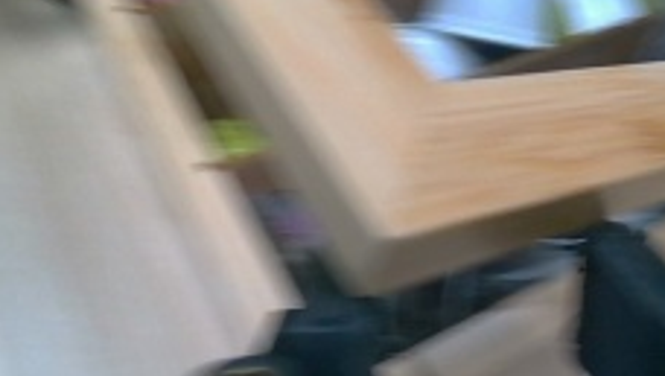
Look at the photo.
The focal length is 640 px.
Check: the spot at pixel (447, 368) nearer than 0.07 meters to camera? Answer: no
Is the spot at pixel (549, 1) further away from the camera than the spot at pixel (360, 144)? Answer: yes
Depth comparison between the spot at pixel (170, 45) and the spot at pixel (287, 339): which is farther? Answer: the spot at pixel (170, 45)
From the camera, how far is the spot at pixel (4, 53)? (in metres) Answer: approx. 0.305 meters
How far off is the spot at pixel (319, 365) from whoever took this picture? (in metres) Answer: approx. 0.074 meters
